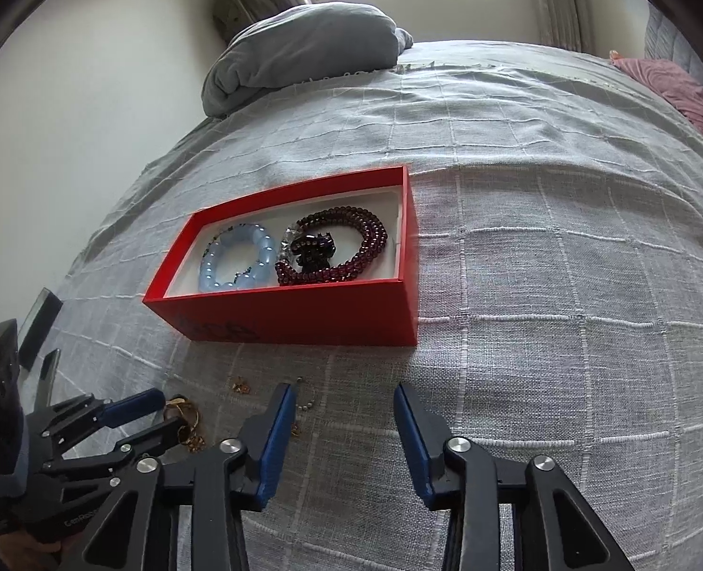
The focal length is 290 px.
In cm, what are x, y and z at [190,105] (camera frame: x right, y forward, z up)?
(-97.2, 136.3, 114.6)

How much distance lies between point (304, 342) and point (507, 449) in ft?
0.416

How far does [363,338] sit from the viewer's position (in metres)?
0.154

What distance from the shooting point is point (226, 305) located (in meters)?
0.148

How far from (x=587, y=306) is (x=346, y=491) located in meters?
0.169

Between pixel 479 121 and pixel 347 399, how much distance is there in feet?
1.097

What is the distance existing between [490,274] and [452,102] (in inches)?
11.35

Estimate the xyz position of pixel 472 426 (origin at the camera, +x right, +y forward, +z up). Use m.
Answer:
(0.058, 0.119, -0.066)

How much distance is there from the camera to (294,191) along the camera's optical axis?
192 millimetres

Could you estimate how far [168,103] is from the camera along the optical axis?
1.210 m

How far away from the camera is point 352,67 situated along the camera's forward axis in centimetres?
59.4

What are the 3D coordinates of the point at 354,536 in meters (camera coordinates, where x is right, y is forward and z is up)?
(0.002, 0.101, -0.117)

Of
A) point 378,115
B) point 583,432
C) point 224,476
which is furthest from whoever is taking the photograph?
point 378,115

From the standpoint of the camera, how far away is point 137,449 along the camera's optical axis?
116mm

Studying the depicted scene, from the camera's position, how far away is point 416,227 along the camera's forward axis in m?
0.181

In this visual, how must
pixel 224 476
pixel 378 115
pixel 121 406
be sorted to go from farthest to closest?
pixel 378 115 → pixel 121 406 → pixel 224 476

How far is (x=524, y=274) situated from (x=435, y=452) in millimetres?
133

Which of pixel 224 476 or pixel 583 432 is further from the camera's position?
pixel 583 432

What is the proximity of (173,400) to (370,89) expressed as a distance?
1.809 ft

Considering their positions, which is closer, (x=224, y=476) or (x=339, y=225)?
(x=224, y=476)

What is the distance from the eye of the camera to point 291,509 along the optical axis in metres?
0.116

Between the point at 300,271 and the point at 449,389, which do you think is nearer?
the point at 449,389

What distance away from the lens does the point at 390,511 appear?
0.105 metres
